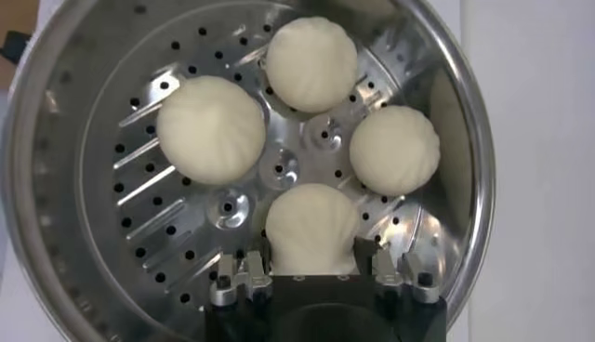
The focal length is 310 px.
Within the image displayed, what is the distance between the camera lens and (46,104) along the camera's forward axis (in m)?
0.163

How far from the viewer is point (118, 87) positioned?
226 millimetres

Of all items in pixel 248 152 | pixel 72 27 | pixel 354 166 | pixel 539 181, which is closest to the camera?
pixel 72 27

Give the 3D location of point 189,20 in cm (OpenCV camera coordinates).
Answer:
(-8.7, -12.2, 23.9)

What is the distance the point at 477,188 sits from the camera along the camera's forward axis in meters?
0.229

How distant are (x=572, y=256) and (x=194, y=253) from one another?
518mm

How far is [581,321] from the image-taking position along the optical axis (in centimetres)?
43.4

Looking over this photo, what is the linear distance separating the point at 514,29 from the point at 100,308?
592 mm

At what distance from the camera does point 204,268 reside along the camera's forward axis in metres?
0.231

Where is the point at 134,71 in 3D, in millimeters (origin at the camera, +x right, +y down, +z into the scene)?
(-125, -80, 230)

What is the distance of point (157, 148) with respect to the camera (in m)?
0.232

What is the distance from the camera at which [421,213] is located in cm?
27.3

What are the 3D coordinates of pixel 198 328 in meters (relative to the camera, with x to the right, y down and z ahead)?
(-0.074, 0.111, 0.222)

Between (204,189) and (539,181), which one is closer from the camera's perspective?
(204,189)

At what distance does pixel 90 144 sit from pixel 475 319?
1.738 feet

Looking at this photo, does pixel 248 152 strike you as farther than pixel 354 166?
No

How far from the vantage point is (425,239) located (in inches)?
10.33

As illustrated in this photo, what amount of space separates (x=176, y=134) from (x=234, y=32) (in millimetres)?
113

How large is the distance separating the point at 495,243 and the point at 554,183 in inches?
4.76

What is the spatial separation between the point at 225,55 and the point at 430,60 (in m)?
0.170

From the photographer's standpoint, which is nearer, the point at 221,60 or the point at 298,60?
the point at 298,60

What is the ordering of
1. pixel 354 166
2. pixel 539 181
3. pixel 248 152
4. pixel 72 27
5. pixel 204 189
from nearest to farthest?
pixel 72 27
pixel 248 152
pixel 204 189
pixel 354 166
pixel 539 181

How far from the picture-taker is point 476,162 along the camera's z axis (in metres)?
0.232
